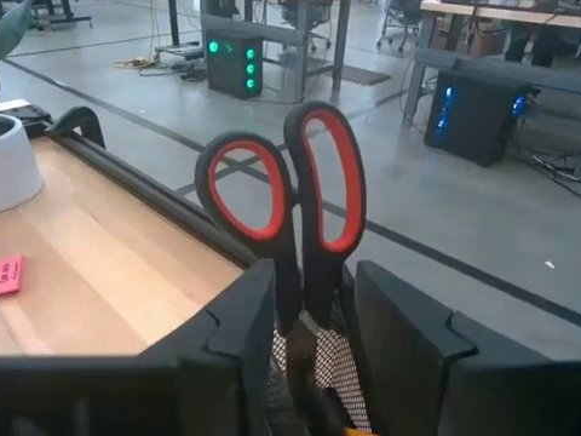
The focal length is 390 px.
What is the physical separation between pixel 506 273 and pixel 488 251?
0.471ft

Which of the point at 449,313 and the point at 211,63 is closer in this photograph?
the point at 449,313

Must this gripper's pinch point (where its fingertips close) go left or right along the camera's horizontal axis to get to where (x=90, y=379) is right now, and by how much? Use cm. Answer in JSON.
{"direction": "left", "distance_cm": 2.5}

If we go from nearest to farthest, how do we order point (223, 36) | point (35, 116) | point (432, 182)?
point (35, 116) → point (432, 182) → point (223, 36)

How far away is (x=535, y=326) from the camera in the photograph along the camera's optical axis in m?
1.398

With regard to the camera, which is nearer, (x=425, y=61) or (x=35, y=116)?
(x=35, y=116)

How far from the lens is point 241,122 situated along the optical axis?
2938 millimetres

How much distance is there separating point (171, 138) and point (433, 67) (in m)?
1.837

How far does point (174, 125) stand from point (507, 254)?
2.275 m

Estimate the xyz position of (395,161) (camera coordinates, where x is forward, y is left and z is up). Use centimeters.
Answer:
(246.1, -65.1, 35.1)

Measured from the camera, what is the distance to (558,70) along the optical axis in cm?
223.2

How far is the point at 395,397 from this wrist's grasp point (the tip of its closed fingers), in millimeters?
36

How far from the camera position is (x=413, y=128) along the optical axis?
9.608 feet

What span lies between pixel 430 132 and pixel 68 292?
2.676m

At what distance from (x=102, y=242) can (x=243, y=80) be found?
3.194 meters

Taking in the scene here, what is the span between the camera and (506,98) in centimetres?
225.9

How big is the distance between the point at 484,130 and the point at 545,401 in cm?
267.8

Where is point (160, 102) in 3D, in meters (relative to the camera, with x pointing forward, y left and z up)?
(3.262, 1.091, 0.969)

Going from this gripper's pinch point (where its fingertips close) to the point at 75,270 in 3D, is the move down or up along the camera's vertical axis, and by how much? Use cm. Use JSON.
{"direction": "down", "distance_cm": 2.7}

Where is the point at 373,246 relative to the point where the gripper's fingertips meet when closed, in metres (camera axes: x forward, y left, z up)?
(1.667, -0.363, -0.109)

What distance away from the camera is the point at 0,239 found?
1.182 feet

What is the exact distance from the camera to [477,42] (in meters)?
2.683

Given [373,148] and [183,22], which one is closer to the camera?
[373,148]

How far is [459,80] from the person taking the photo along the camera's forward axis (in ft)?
7.923

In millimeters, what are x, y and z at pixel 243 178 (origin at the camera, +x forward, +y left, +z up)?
(2237, 265, 224)

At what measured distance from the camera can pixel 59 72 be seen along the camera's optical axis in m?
3.921

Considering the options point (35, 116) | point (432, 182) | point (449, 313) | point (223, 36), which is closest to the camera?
point (449, 313)
